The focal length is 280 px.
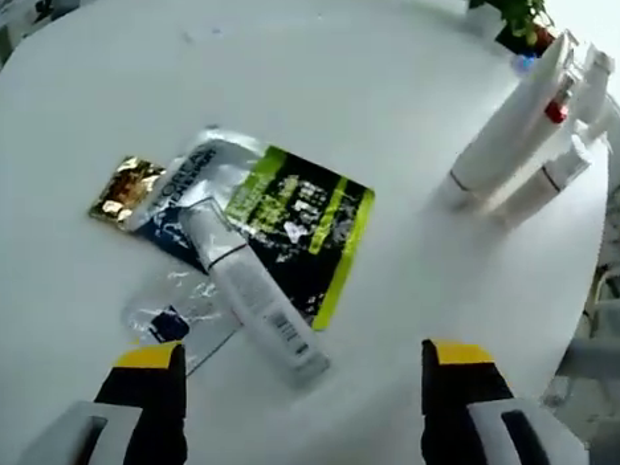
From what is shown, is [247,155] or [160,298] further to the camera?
[247,155]

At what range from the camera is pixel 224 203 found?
0.196m

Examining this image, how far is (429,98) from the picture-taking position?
12.50 inches

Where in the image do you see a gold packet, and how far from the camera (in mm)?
(125, 191), 187 mm

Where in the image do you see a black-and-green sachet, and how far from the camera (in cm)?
(300, 224), 19.9 cm

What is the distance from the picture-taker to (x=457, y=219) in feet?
0.762

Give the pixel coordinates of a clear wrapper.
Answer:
[167, 309]

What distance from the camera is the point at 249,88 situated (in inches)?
10.31

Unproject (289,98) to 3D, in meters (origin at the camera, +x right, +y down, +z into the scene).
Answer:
(-0.020, -0.136, 0.263)

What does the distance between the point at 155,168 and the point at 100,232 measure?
70 mm

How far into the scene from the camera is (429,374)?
8.2cm

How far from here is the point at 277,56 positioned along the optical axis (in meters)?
0.300

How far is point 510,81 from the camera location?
1.541 feet

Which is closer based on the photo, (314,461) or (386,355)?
(314,461)

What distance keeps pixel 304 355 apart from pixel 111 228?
164 mm

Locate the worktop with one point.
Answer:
(372, 111)

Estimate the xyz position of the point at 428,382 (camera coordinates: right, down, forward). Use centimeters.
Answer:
(4.1, 5.1, 8.0)

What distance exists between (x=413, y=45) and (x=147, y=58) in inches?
17.39

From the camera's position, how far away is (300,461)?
0.131 meters

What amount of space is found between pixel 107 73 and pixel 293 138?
0.277 metres

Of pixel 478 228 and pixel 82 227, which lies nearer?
pixel 82 227
